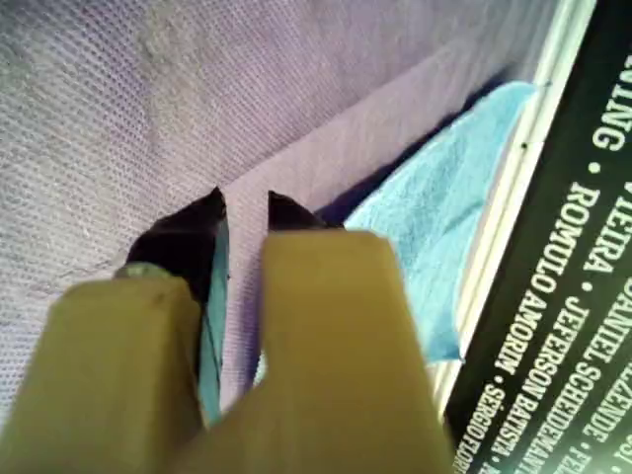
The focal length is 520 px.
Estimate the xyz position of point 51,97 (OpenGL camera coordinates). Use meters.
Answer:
(-0.043, 0.026, -0.089)

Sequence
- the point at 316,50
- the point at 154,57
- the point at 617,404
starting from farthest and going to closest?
the point at 617,404
the point at 316,50
the point at 154,57

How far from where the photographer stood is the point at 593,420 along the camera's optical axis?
2.191 feet

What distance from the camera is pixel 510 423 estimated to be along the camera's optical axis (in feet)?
2.508

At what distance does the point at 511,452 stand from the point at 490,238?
1.395ft

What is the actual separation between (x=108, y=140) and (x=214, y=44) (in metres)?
0.032

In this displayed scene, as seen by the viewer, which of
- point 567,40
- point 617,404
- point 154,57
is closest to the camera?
point 154,57

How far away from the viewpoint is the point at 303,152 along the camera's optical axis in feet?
0.543

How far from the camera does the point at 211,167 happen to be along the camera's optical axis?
0.131 metres

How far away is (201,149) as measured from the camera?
0.411 feet

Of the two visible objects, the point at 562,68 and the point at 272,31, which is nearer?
the point at 272,31

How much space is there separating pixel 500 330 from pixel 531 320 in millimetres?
49

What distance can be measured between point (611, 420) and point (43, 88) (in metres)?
0.758

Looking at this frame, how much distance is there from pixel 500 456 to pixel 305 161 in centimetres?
80.6

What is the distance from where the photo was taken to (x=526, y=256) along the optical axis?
609 mm

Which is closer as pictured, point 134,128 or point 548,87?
point 134,128

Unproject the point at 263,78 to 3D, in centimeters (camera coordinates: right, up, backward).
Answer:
(-0.9, 4.3, -13.3)

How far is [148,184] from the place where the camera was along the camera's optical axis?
0.116 meters

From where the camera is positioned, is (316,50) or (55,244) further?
(316,50)

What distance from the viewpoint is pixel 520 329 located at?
0.667m

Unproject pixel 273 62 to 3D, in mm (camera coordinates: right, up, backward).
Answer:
(-6, 47, -133)

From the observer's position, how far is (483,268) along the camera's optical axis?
58.4cm
